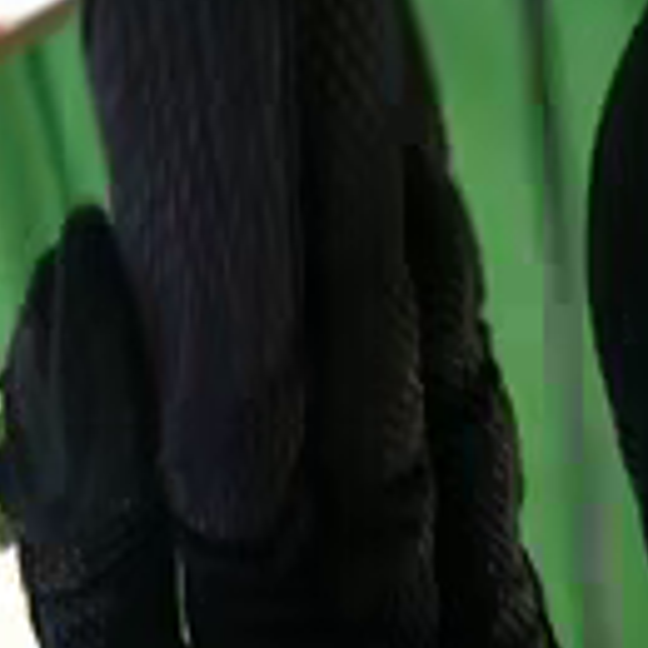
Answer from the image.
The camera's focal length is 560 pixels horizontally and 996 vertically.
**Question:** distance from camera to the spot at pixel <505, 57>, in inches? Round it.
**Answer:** Somewhere near 46 in.

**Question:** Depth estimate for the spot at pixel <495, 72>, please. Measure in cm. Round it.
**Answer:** Somewhere near 117 cm.

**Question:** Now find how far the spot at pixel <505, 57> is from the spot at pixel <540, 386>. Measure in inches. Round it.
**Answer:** Straight line: 16 in.

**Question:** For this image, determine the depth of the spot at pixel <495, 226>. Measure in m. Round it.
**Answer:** 1.22 m.

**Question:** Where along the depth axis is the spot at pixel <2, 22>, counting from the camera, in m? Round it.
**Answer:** It's about 0.35 m away.

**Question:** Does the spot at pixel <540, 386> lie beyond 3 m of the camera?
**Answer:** no

